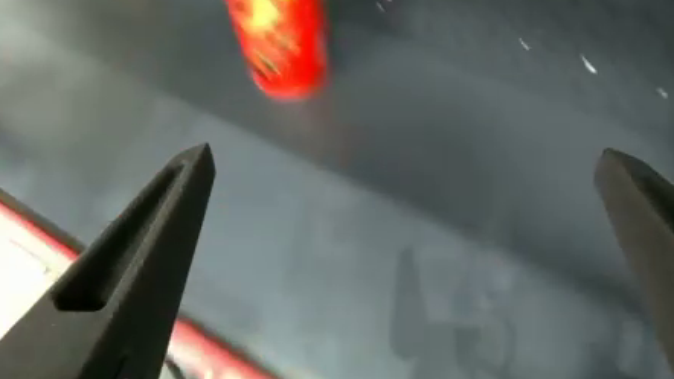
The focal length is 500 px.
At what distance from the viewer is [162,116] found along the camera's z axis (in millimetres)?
442

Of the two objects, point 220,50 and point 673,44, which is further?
point 220,50

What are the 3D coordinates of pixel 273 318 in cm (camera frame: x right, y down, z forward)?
(-4.4, 9.1, 35.6)

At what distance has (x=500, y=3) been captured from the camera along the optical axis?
1.254 ft

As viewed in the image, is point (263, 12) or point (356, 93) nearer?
point (263, 12)

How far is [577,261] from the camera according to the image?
353mm

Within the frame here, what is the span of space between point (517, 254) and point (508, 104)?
5.54 inches

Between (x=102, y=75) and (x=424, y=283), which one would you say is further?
(x=102, y=75)

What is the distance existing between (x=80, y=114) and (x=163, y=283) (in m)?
0.41

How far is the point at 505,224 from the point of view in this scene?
373 millimetres

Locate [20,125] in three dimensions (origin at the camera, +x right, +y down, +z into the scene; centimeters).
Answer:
(-27.5, -5.6, 45.1)

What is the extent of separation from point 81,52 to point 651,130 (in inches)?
20.67

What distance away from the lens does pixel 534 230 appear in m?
0.37

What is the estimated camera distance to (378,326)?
34.5cm

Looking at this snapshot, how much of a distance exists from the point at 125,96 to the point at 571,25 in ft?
1.25

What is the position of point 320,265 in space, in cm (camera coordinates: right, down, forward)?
(-1.2, 5.6, 37.2)

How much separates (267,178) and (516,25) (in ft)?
0.78

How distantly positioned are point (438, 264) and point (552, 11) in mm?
211

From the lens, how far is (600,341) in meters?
0.33

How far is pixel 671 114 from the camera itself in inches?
15.02

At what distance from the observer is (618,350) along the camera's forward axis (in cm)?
32.0
